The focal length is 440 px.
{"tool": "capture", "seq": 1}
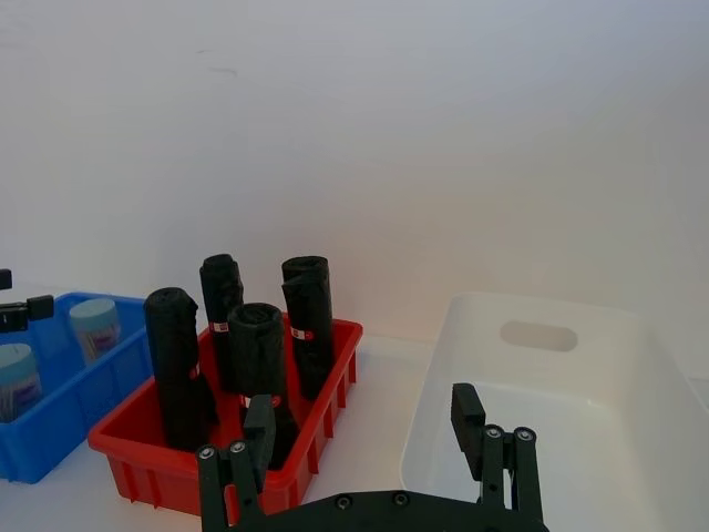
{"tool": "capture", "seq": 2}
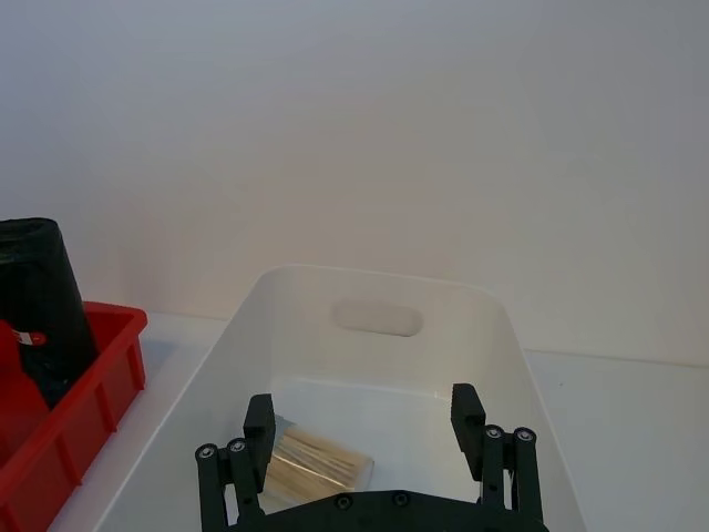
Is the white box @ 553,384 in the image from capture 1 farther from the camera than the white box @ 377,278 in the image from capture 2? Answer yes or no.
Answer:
yes
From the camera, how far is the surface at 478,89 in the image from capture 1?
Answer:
46.8 centimetres
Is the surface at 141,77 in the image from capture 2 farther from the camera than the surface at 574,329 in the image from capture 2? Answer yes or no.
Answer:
no
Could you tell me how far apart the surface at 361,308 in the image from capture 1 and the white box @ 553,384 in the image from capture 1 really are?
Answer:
25.9 centimetres
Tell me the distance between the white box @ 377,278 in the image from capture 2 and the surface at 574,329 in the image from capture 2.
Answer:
23.8 centimetres
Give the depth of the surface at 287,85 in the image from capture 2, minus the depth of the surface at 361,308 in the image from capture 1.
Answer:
-25.4 centimetres
